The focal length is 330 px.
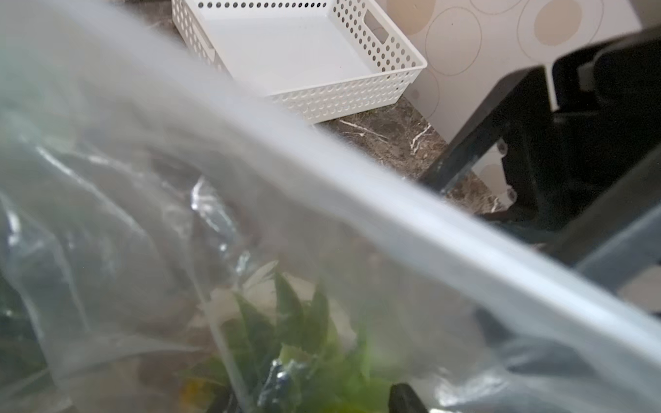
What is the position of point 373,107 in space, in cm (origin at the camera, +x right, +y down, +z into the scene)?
(7.3, -15.8, 57.3)

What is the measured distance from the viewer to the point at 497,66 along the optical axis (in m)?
0.579

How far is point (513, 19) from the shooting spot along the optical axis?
0.539m

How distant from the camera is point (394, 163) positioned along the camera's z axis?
529 mm

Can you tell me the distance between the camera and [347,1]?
0.631m

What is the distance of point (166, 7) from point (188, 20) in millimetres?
120

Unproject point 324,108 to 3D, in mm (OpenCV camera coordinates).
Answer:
(-10, -134, 485)

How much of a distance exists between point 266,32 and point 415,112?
0.298 meters

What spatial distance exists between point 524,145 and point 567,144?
0.019m

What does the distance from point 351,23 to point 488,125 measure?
0.591m

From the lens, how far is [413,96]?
706 mm

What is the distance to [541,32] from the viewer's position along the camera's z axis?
520mm

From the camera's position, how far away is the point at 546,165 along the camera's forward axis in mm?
135

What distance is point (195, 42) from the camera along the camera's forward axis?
44.5 cm

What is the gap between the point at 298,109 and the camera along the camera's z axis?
449 millimetres

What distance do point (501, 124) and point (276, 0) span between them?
567mm

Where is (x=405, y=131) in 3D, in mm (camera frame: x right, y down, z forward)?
(128, -122, 583)
